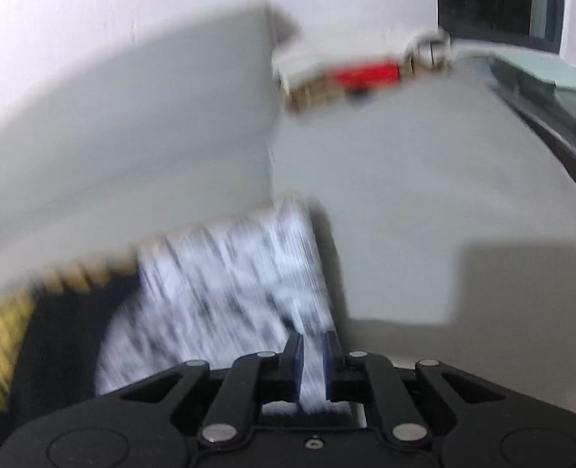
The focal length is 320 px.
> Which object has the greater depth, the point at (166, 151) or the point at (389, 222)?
point at (166, 151)
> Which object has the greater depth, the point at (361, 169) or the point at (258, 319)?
point at (361, 169)
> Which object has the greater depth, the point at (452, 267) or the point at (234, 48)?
point at (234, 48)
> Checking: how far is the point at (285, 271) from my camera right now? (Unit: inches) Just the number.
9.6
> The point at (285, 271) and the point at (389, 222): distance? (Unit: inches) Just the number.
4.1
